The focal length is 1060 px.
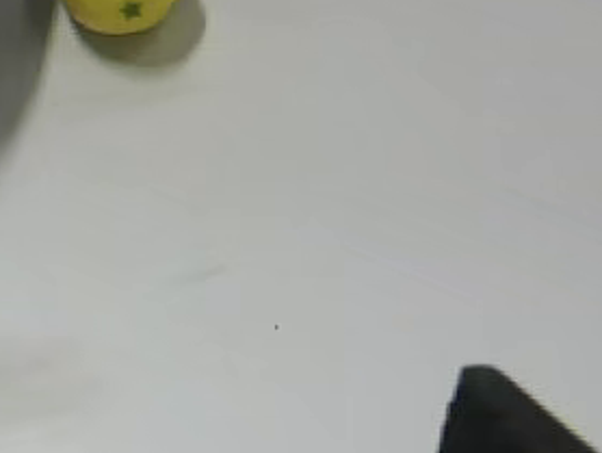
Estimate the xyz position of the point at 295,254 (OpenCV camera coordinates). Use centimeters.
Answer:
(-0.2, 1.1, 43.3)

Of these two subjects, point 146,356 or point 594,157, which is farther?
point 594,157

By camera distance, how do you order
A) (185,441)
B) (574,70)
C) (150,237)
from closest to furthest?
(185,441), (150,237), (574,70)

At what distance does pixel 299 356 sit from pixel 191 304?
4.9cm

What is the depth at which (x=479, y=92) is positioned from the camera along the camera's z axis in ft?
1.588

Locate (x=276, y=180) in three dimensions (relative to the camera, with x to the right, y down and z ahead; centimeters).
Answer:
(-1.1, -2.0, 45.7)

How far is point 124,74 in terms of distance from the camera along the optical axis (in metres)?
0.498

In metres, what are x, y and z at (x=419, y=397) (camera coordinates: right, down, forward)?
(0.043, 0.062, 0.391)

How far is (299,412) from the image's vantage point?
389 mm

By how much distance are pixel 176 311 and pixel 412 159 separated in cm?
12.3

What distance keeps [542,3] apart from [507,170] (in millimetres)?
108

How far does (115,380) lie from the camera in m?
0.400

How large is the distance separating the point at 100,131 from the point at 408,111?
0.454ft

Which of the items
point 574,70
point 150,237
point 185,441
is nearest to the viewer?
point 185,441

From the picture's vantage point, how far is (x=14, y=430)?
389mm

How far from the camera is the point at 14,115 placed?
1.586 ft

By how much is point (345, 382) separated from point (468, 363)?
0.046 m

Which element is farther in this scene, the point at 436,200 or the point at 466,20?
the point at 466,20

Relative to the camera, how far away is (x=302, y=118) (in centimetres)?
47.9

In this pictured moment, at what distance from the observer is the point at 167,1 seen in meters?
0.488

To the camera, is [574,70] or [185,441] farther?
[574,70]

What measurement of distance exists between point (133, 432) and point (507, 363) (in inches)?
5.53

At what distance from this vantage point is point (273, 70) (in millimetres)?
498
